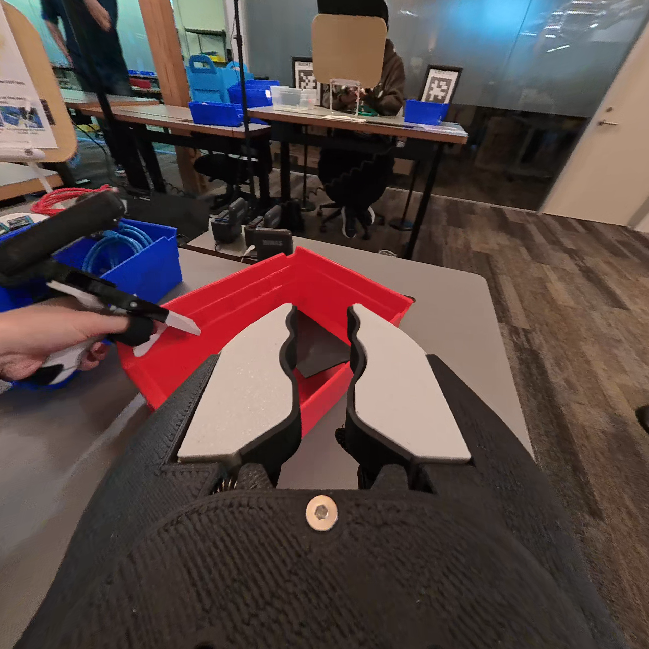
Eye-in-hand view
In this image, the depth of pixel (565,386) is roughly 1.327 meters.
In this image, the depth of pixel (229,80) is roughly 1.838 meters.
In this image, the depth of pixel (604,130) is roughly 2.720 meters.
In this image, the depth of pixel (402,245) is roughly 2.359 meters.
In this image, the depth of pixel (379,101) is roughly 1.622 meters.
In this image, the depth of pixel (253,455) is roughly 0.065 meters.
